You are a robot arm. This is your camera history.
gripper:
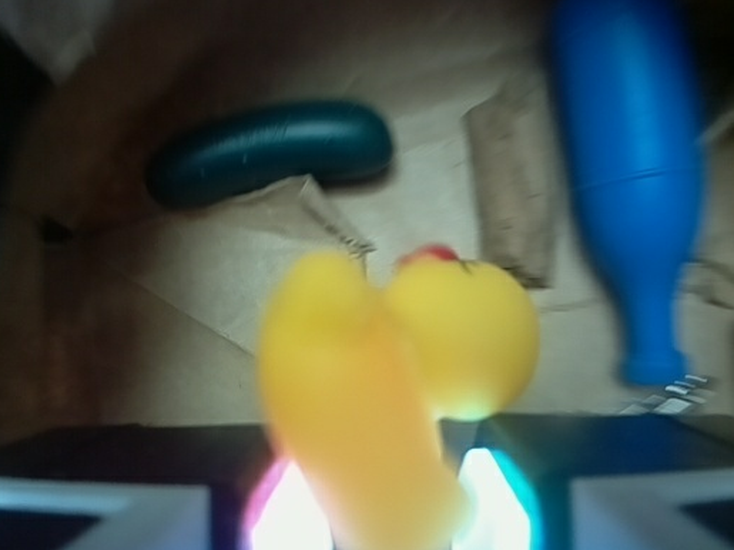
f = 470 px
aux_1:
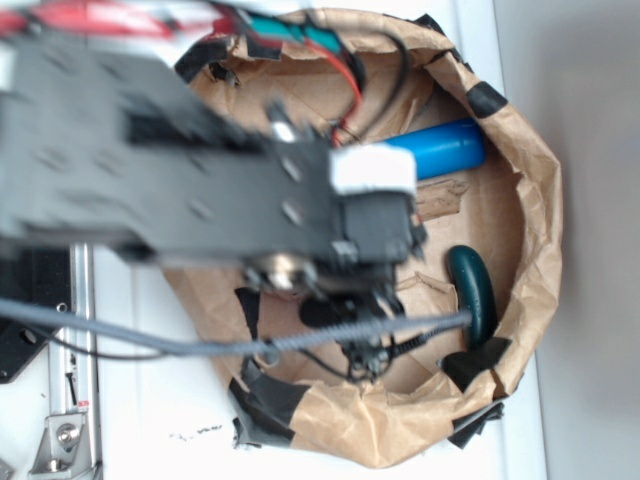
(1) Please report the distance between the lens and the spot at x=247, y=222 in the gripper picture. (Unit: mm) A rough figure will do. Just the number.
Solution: 152
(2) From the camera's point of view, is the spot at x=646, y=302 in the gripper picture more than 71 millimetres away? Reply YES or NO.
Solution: YES.
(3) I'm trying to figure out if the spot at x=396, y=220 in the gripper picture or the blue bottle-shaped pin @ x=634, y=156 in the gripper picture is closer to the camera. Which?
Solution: blue bottle-shaped pin @ x=634, y=156 in the gripper picture
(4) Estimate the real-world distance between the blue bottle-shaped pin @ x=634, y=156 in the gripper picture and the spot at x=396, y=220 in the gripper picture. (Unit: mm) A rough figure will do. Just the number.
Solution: 69
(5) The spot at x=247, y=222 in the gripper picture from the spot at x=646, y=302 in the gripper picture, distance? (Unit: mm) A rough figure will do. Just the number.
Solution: 121
